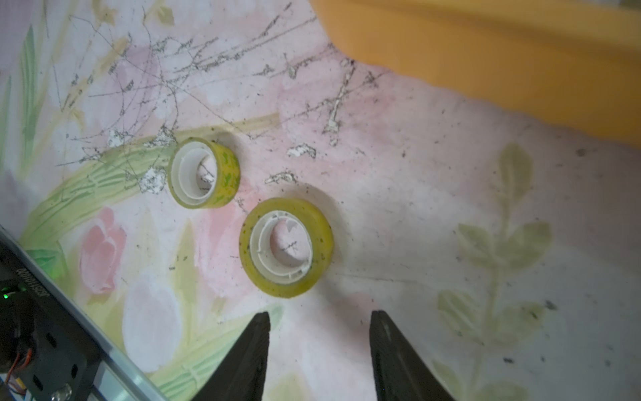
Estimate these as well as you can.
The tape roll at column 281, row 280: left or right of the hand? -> Left
